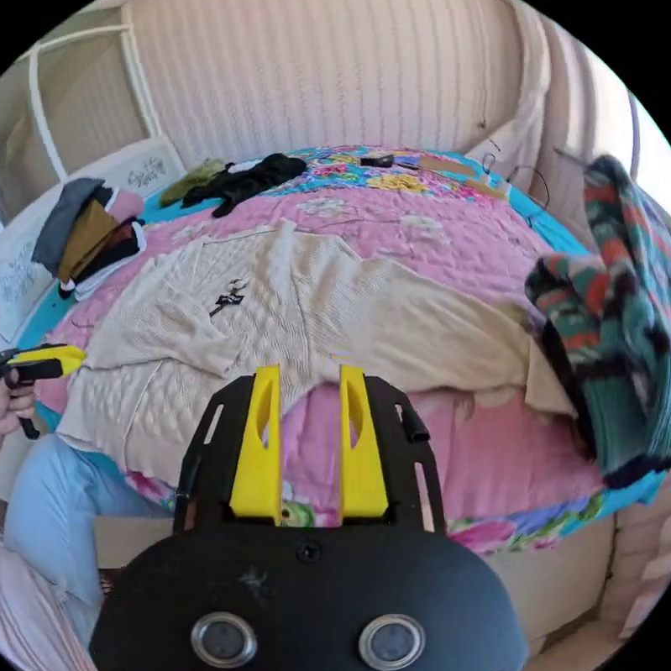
Q: How far back from the lens is pixel <325, 219>?
A: 51.6 centimeters
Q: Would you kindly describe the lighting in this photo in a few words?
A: Bright, soft daylight
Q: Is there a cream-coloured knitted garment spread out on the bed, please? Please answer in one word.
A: Yes
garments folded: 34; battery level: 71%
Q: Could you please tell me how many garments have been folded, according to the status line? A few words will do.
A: 34 garments
Q: Estimate the distance from the camera to the sweater located at <310, 299>.
A: 33.1 centimeters
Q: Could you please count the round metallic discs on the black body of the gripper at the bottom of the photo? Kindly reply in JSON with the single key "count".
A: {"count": 2}
